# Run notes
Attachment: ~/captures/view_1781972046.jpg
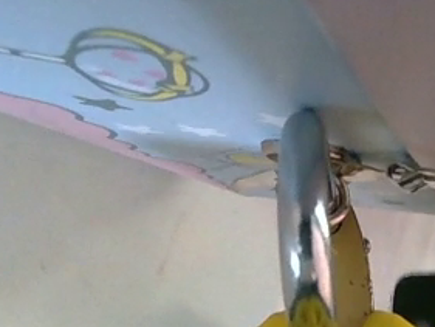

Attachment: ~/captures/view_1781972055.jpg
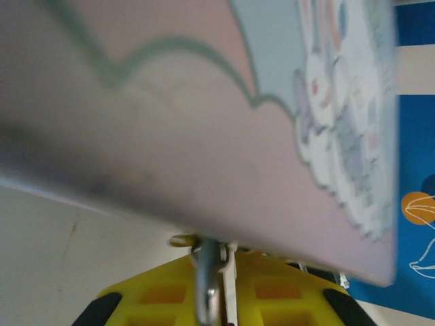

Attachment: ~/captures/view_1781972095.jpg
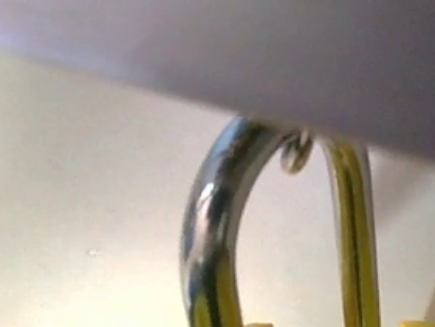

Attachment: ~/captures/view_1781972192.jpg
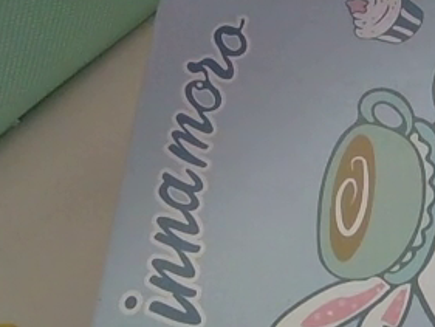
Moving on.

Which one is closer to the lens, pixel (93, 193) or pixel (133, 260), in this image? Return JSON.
{"estimate": "pixel (133, 260)"}

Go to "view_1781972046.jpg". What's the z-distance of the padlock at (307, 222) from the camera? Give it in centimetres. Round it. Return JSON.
{"estimate_cm": 8}

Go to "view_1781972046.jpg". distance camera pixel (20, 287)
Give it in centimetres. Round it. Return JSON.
{"estimate_cm": 14}

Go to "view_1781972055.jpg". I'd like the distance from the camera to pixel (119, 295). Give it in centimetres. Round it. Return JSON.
{"estimate_cm": 6}

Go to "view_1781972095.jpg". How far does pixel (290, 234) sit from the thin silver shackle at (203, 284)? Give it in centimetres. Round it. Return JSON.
{"estimate_cm": 4}

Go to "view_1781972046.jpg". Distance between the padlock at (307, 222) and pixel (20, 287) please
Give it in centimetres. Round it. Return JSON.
{"estimate_cm": 8}

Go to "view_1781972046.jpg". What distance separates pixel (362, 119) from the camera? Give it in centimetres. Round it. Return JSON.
{"estimate_cm": 8}

